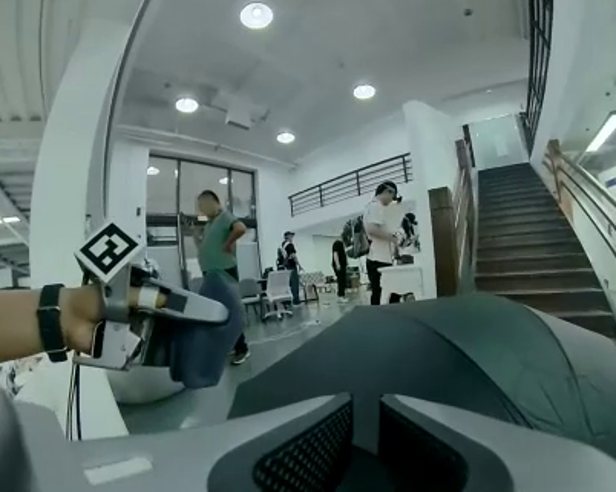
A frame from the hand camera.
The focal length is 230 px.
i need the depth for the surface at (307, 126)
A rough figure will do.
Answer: approximately 6.9 meters
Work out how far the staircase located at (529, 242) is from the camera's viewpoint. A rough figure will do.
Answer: approximately 1.8 meters
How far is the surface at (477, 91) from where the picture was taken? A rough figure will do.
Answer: approximately 4.4 meters
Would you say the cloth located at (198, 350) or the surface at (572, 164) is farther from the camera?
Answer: the surface at (572, 164)
